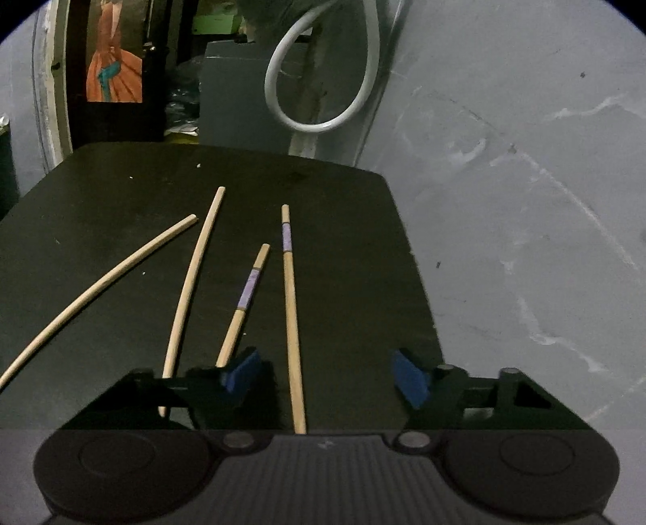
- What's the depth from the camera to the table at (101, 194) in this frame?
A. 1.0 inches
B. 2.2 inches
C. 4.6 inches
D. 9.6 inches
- D
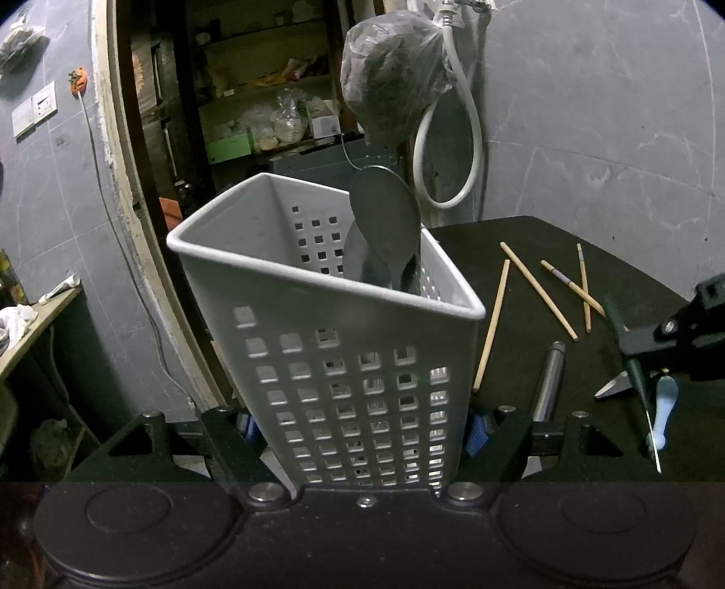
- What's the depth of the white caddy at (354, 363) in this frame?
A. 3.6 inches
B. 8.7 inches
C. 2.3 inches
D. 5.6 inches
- A
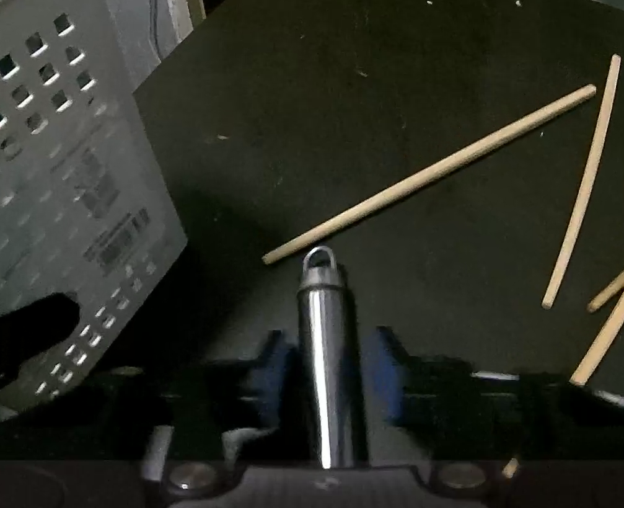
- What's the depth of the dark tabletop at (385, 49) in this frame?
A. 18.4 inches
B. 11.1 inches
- B
